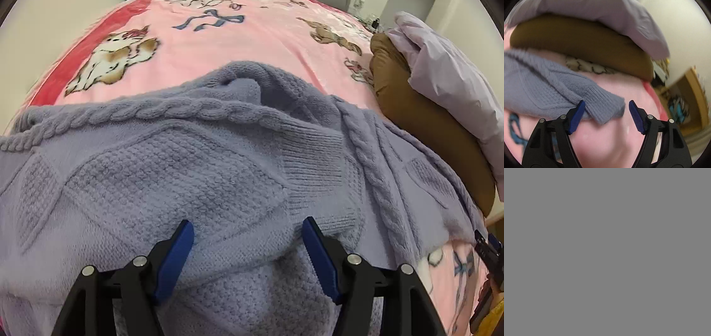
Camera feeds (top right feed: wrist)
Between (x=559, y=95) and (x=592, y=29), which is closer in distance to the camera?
(x=559, y=95)

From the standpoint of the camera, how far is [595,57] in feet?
0.553

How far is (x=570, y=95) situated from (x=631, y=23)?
155 mm

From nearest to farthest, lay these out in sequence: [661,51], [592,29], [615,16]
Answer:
[615,16]
[592,29]
[661,51]

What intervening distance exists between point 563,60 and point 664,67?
137.0 centimetres

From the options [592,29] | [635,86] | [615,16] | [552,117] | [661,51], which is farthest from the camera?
[635,86]

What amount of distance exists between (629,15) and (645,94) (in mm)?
199

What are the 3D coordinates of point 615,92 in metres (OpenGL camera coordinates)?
(0.018, -0.021, -0.167)

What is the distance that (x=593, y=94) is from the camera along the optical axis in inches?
4.57

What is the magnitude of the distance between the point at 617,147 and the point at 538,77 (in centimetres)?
16.9

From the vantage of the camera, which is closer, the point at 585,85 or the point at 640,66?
the point at 585,85

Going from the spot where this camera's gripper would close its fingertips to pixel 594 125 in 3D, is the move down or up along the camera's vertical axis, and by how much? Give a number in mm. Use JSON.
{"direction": "down", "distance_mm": 28}

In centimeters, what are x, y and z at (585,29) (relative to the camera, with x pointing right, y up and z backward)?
(-4.2, 10.3, -12.8)

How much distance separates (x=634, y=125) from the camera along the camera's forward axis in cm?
13.2

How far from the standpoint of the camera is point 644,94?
205mm

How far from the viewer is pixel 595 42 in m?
0.147

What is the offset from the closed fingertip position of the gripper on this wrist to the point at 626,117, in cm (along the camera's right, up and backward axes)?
(3.5, -3.1, -0.8)

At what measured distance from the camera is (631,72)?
21.9 cm

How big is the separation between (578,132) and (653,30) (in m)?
0.219

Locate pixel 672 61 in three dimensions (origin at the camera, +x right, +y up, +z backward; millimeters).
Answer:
(1267, 407, -1113)

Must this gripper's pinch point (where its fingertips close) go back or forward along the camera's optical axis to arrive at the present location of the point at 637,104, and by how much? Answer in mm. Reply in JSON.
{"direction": "forward", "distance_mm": 41}

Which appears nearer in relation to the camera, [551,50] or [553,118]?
[553,118]

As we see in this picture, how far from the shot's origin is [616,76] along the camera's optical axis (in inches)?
7.79

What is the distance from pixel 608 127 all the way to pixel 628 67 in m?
0.151

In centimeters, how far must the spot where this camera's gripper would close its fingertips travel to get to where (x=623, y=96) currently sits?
5.2

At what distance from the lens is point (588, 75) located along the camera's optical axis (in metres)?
0.164

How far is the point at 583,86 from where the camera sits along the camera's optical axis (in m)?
0.116
